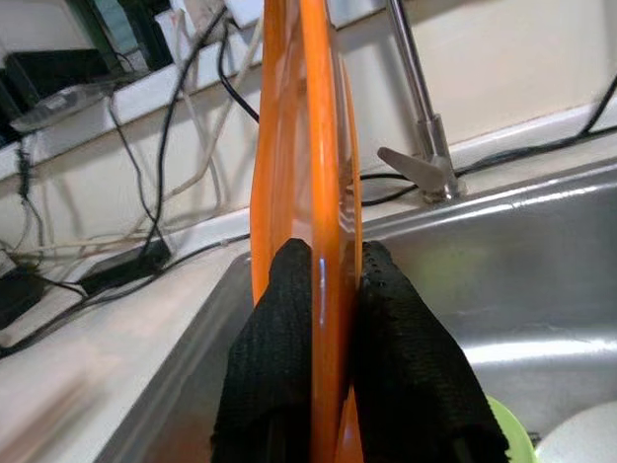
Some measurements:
Q1. Work out whether the surface at (231, 222) or the surface at (536, 431) is the more distant one. Reply in plain English.
A1. The farther one is the surface at (231, 222).

Q2. Can you tell how far the surface at (225, 180) is from the camera? Reply in plain English.
A2. About 52.4 centimetres from the camera.

Q3. is the surface at (107, 253) closer than 40 centimetres to the camera
A3. No.

Q4. Tell me the distance from the viewpoint to the surface at (446, 41). Reply in plain English.
A4. Estimated at 39.3 centimetres.

Q5. Work out how far the surface at (552, 395) is from the camera's viewpoint. Reply in plain English.
A5. Approximately 35.0 centimetres.

Q6. The surface at (430, 218) is less than 49 centimetres from camera, true?
A6. Yes.

